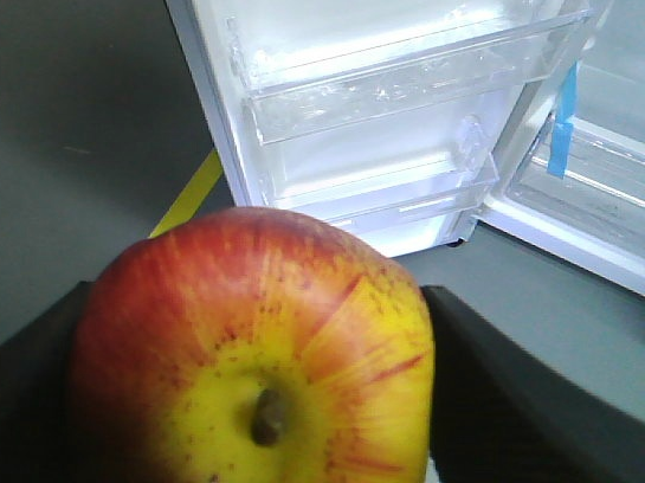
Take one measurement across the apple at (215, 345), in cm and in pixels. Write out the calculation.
Real size ~ 6.0 cm
Opposite edges: (73, 345), (432, 345)
Apparent size = 432 - 73 = 359 px
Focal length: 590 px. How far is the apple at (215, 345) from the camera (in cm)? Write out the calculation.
Depth = focal length * real size / apparent size = 590 * 6.0 / 359 = 9.9 cm
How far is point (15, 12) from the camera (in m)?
1.591
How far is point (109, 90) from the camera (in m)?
1.426
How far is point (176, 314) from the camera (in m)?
0.093
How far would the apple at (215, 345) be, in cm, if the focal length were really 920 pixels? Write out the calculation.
Depth = focal length * real size / apparent size = 920 * 6.0 / 359 = 15.4 cm
